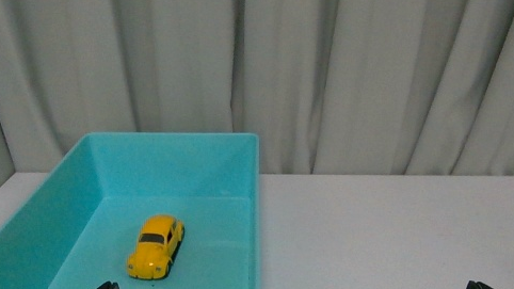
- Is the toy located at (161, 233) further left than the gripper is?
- yes
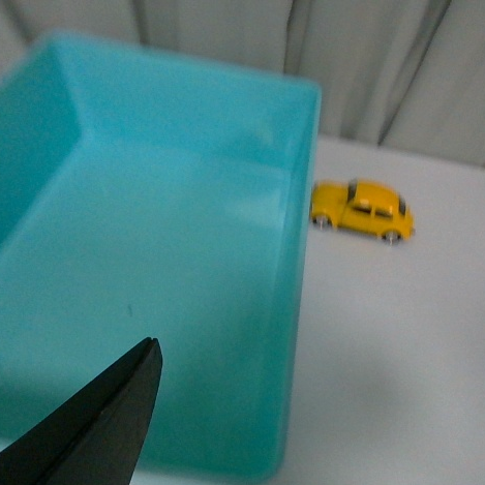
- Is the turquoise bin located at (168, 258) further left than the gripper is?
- yes
